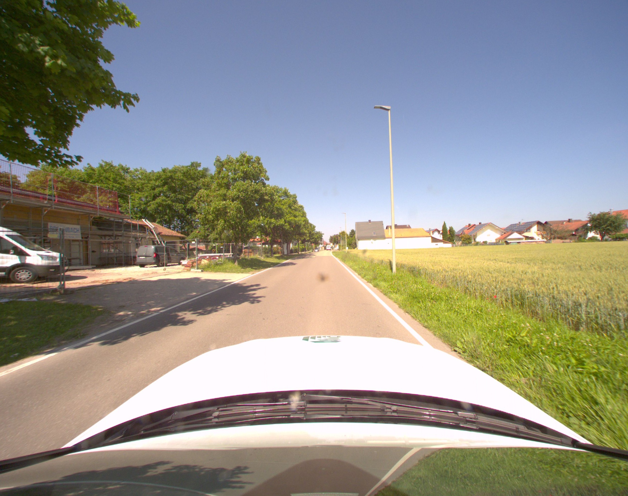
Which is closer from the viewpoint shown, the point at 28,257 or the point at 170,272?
the point at 28,257

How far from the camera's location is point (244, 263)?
21.0 m

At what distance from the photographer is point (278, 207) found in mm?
28104

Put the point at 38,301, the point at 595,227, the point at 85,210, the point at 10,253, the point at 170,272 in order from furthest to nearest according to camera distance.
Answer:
the point at 595,227 > the point at 85,210 > the point at 170,272 > the point at 10,253 > the point at 38,301

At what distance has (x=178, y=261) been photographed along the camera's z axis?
71.6ft

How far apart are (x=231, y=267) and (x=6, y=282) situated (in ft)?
32.5

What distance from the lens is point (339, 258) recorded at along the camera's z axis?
2906cm

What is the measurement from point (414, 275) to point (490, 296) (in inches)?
157

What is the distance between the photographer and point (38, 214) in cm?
1717

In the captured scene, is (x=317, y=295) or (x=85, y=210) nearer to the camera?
(x=317, y=295)

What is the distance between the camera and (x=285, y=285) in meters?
9.63

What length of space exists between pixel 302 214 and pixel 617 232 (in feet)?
333

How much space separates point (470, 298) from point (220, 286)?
8825 mm

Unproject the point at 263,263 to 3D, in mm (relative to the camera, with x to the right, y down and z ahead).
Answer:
(-5445, 1610, 23266)

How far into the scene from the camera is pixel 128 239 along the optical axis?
24987mm

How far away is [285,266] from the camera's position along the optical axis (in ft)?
64.7

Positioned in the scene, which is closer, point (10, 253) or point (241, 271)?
point (10, 253)

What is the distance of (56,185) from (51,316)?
1655 centimetres

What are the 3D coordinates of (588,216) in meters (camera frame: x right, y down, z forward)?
(91.64, -10.06, 79.81)

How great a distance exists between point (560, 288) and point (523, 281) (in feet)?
2.68

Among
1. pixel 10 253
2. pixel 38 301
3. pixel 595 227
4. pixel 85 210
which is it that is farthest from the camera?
pixel 595 227

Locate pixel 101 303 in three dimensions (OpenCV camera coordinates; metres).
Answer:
(-5.98, 1.55, 6.48)

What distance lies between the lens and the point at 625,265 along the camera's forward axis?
815cm
